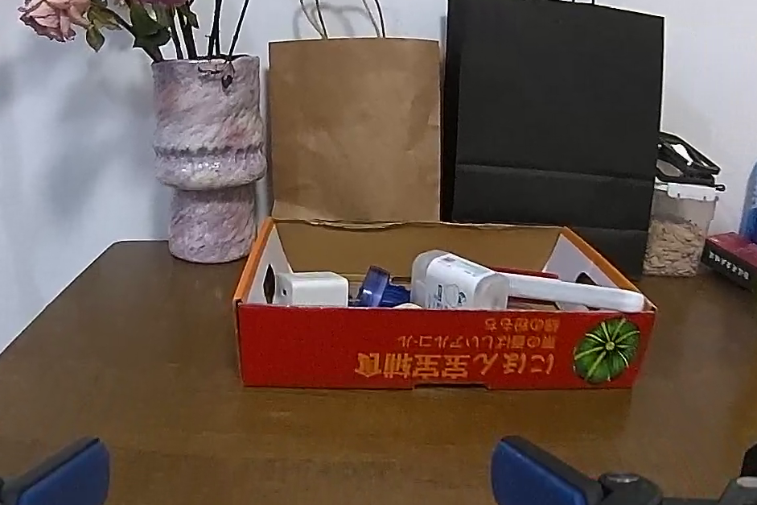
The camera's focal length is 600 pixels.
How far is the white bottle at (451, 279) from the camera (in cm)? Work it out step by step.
Real span ≈ 8.7 cm
Opposite edges: (411, 278), (508, 281)
Span in pixels = √((508 − 411)² + (281 − 278)²) = 97 px
Distance = focal length × real span ÷ span in pixels = 600 × 8.7 ÷ 97 = 53.8 cm
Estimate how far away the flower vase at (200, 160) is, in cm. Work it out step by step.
Real span ≈ 12.4 cm
Opposite edges: (156, 163), (265, 158)
Span in pixels = √((265 − 156)² + (163 − 158)²) = 109 px
Distance = focal length × real span ÷ span in pixels = 600 × 12.4 ÷ 109 = 68.3 cm
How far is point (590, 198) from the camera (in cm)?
63.2
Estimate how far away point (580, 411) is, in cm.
41.1
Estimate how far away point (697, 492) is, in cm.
31.6
